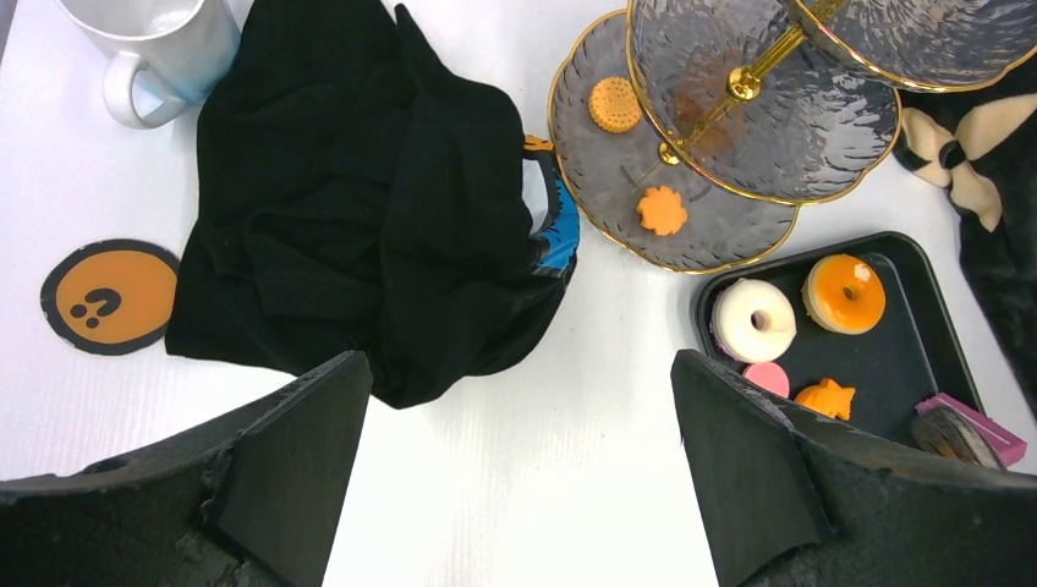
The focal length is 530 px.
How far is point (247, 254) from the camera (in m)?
0.354
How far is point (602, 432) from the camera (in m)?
0.419
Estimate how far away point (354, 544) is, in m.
0.371
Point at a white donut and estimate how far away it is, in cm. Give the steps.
Position in the image: (753, 317)
Edge pixels: (713, 321), (795, 321)
Apparent size = 795 - 713 = 82 px
Physical size ~ 6.9 cm
Depth = focal length * physical size / apparent size = 530 * 6.9 / 82 = 44.6 cm
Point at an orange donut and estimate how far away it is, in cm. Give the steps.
Position in the image: (844, 294)
Edge pixels: (808, 276), (882, 314)
Apparent size = sqrt((882 - 808)**2 + (314 - 276)**2) = 83 px
Physical size ~ 7.1 cm
Depth = focal length * physical size / apparent size = 530 * 7.1 / 83 = 45.3 cm
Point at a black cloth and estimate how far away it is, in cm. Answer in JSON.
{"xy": [361, 251], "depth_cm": 35.5}
